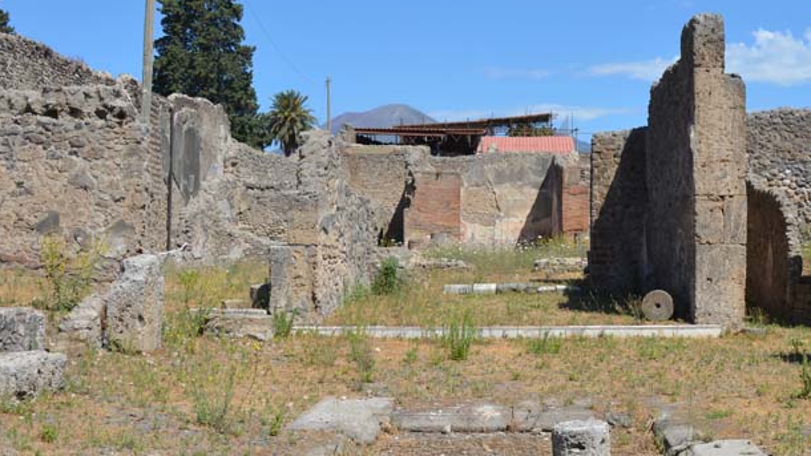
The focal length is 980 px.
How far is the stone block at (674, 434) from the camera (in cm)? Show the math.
Endpoints: (661, 452), (700, 433)
Real size ≈ 29.2 cm
Size in the image = √((700 − 661)² + (452 − 433)²) = 43 px
Depth = focal length × real size / size in the image = 980 × 29.2 / 43 = 665.5 cm
